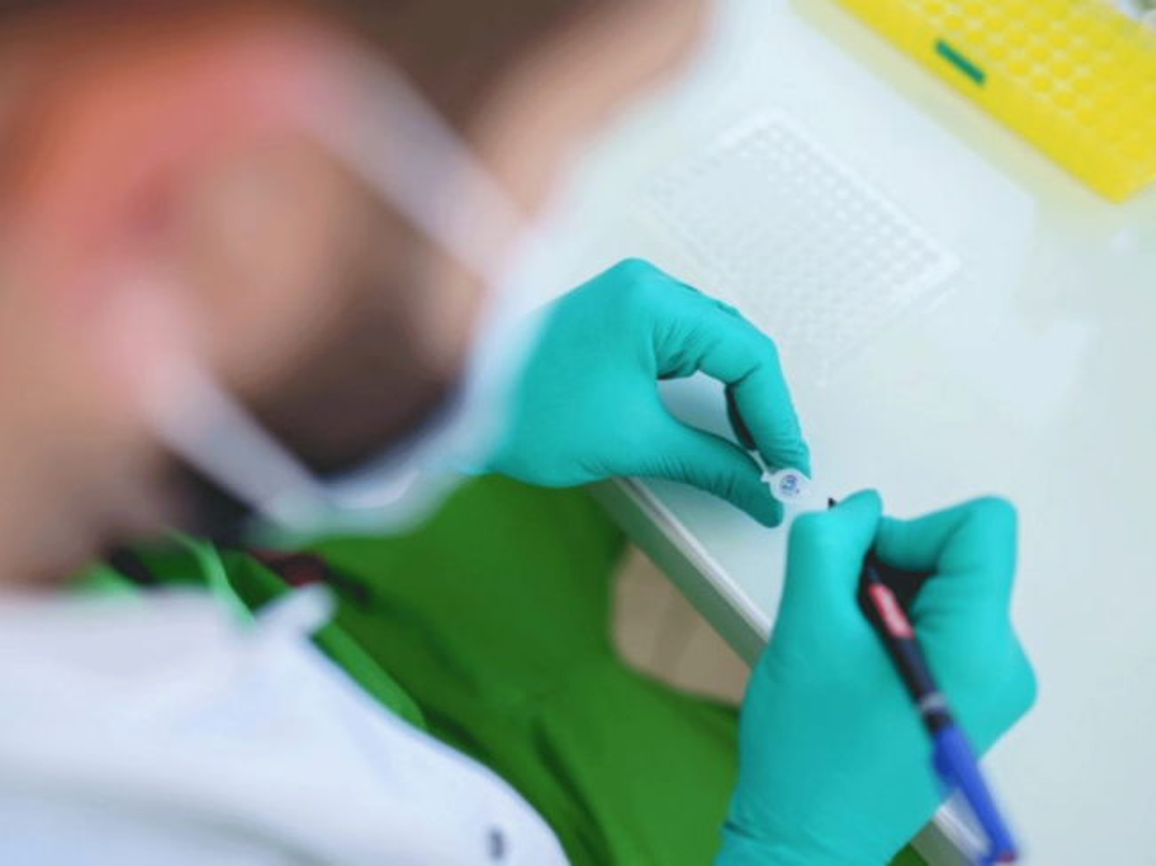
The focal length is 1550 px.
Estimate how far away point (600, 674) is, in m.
0.72
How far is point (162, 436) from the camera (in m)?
0.41
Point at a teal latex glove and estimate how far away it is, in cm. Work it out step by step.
Pixel: (625, 406)
Edge pixels: (525, 370), (795, 416)
Size in the image = √((795 − 525)² + (416 − 370)²) = 274 px
Actual size ≈ 11.1 cm
Depth = focal length × actual size ÷ size in the image = 1550 × 11.1 ÷ 274 = 62.8 cm
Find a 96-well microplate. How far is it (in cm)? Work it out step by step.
Pixel: (797, 240)
Edge pixels: (680, 162), (904, 308)
Size in the image = √((904 − 680)² + (308 − 162)²) = 267 px
Actual size ≈ 11.8 cm
Depth = focal length × actual size ÷ size in the image = 1550 × 11.8 ÷ 267 = 68.5 cm
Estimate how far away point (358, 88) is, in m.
0.39
